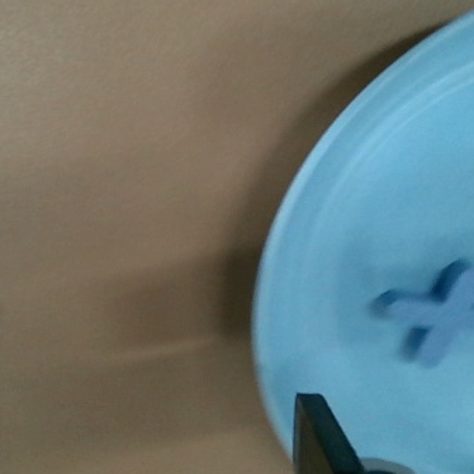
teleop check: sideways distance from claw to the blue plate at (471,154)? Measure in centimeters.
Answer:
right by 10.4 centimeters
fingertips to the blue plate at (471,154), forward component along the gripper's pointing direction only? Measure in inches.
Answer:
about 0.4 inches
